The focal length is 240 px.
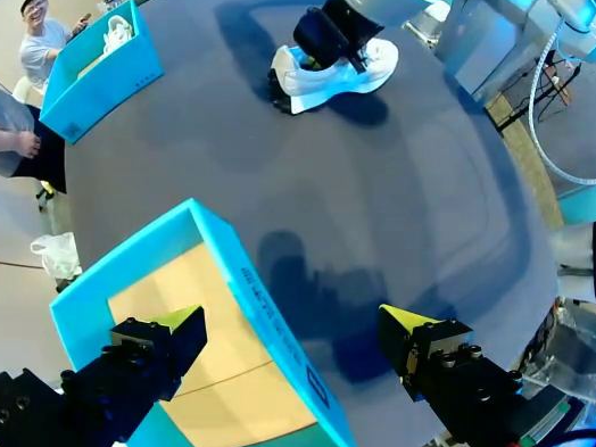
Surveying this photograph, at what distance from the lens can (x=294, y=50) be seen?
0.327 metres

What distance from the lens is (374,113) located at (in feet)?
1.331

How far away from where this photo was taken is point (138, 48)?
0.309 meters

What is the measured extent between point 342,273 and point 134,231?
360 millimetres

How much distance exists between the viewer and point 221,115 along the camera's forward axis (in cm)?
39.7

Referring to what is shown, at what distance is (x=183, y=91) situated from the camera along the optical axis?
0.408 metres

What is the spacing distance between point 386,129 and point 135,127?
1.654 ft

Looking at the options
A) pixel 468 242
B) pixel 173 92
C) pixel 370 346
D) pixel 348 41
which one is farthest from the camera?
pixel 173 92

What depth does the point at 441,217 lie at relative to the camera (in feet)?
1.225

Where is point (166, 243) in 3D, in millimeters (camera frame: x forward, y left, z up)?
(271, 166, -27)

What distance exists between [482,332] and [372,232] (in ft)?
1.068

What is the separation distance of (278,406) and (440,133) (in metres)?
0.585

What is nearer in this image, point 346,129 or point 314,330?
point 314,330

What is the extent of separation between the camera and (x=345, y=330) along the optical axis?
337 mm

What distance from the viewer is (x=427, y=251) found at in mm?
362

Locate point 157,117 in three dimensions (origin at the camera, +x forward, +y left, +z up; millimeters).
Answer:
(396, 286, 215)

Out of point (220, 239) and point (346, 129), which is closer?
point (220, 239)

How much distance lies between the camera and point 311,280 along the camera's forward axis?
0.350m

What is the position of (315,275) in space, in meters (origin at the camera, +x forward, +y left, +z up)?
(0.351, -0.026, -0.078)

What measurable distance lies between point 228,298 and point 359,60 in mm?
411

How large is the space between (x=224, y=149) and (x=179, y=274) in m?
0.220

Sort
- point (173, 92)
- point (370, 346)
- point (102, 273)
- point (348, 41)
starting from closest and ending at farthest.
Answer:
1. point (102, 273)
2. point (348, 41)
3. point (370, 346)
4. point (173, 92)

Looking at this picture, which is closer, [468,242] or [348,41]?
[348,41]
